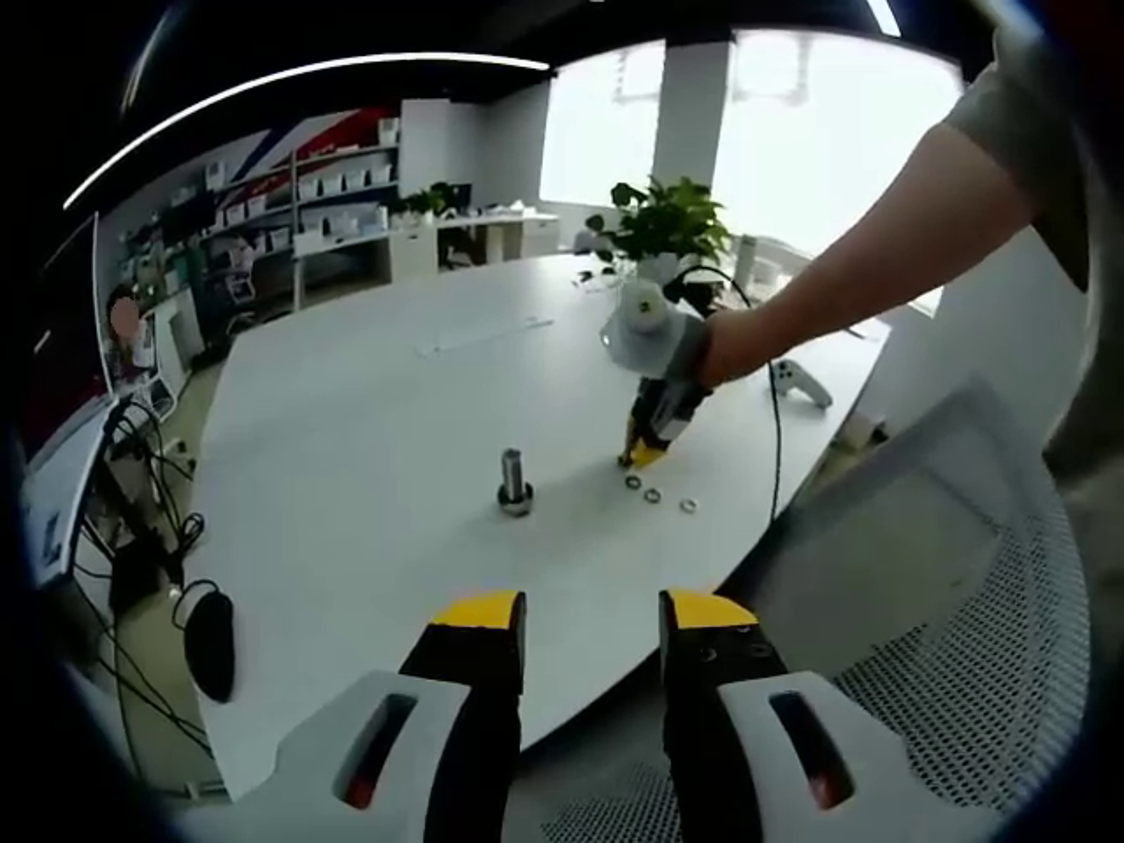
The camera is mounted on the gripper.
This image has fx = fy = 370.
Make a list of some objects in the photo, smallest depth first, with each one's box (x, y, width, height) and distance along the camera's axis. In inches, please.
metal bolt: [502, 448, 21, 54], 12.8 in
metal nut: [497, 483, 37, 35], 13.8 in
white desk: [188, 256, 697, 541], 15.4 in
white game controller: [771, 358, 61, 51], 23.7 in
green potted plant: [585, 177, 146, 134], 36.5 in
white desk: [293, 213, 265, 98], 97.0 in
green potted plant: [390, 183, 58, 38], 102.7 in

